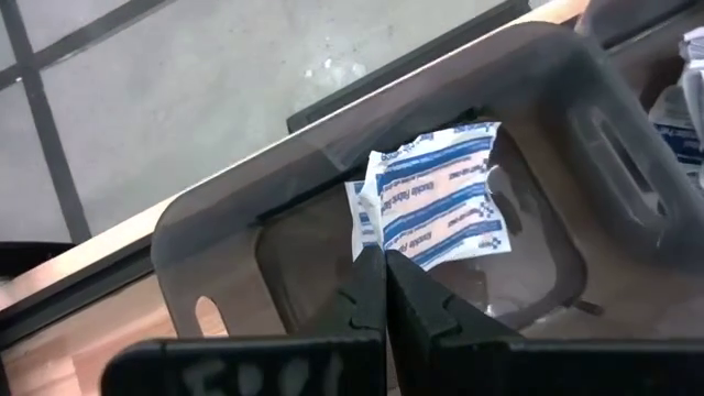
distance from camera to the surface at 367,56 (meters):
1.099
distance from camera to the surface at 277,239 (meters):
0.229
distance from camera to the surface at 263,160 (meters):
0.172
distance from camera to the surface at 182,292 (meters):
0.162
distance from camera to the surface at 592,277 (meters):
0.203
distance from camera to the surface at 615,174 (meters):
0.161
